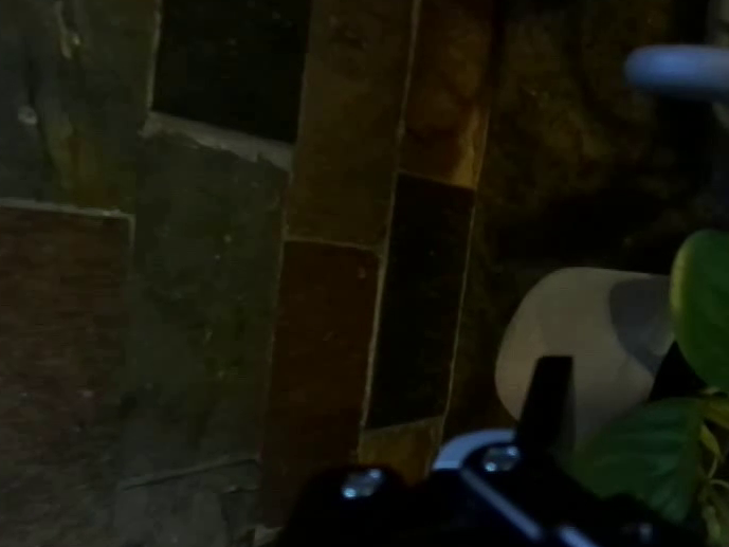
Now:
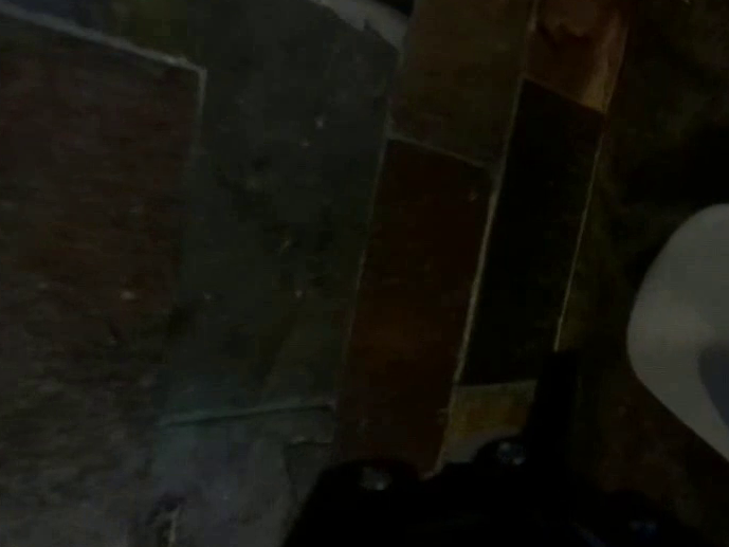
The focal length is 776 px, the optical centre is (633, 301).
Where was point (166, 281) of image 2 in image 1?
[115, 379]
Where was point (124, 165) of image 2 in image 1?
[78, 297]
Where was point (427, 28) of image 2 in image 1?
[311, 149]
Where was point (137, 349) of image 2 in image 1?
[96, 433]
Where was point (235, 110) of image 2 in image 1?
[159, 241]
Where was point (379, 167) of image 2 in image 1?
[280, 264]
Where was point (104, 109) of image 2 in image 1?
[60, 259]
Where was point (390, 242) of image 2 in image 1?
[295, 322]
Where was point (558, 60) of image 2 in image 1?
[427, 153]
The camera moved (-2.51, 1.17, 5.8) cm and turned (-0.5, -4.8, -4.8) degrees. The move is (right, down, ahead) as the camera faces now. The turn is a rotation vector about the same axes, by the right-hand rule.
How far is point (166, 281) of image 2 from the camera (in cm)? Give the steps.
In image 1: (115, 379)
Lens distortion: small
Without the rotation = (115, 379) rotated by (0.5, 4.8, 4.8) degrees = (200, 330)
Disparity in y = 330 - 281 = 49 px
Pixels from centre = 330 - 301 = 29 px
Depth = (focal length * move down - pixels from centre * move ahead) / disparity = (776 * 1.17 - 29 * 5.8) / 49 = (907.92 - 168.2) / 49 = 739.72 / 49 = 15.1 cm
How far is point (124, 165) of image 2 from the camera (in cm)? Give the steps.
In image 1: (78, 297)
Lens distortion: small
Without the rotation = (78, 297) rotated by (0.5, 4.8, 4.8) degrees = (173, 249)
Disparity in y = 249 - 165 = 84 px
Pixels from centre = 249 - 301 = -52 px
Depth = (focal length * move down - pixels from centre * move ahead) / disparity = (776 * 1.17 - (-52) * 5.8) / 84 = (907.92 - (-301.6)) / 84 = 1209.52 / 84 = 14.4 cm
